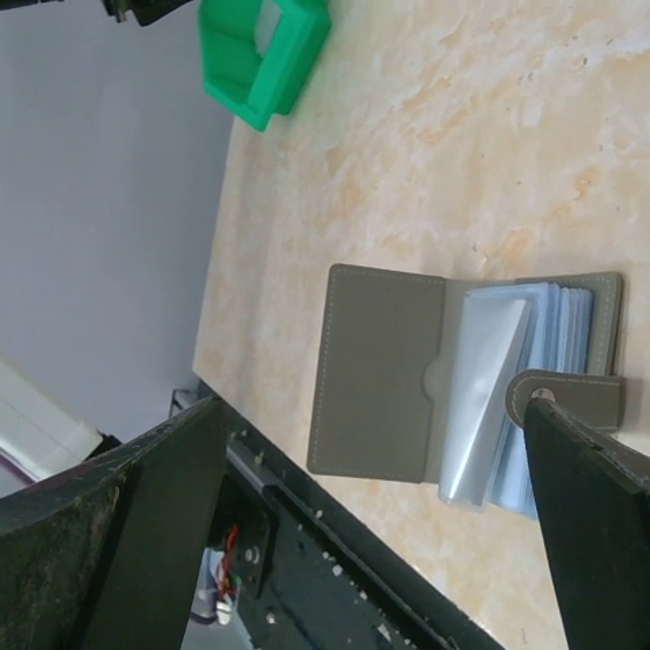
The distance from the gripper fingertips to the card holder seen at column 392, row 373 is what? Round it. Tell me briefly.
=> About 14 cm straight-line.
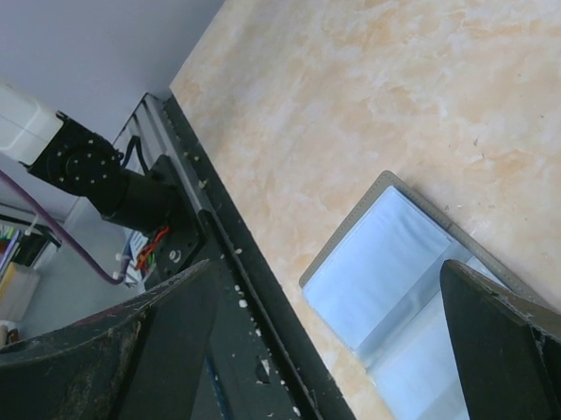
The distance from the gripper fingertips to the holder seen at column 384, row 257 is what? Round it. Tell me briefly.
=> About 11 cm straight-line.
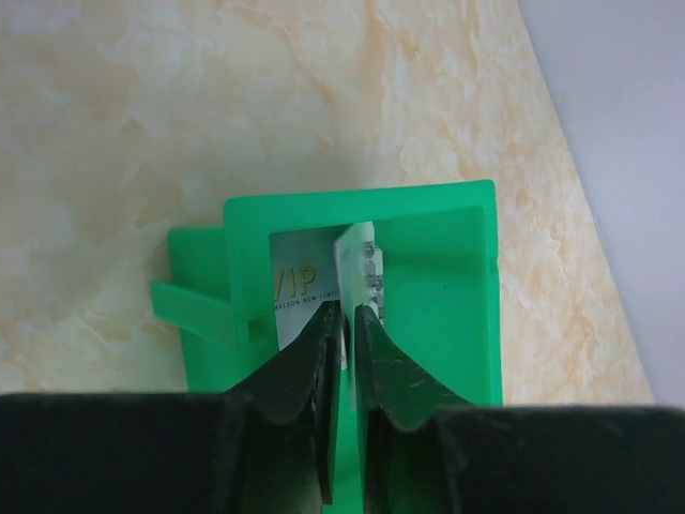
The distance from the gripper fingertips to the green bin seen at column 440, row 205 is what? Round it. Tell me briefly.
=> About 6 cm straight-line.
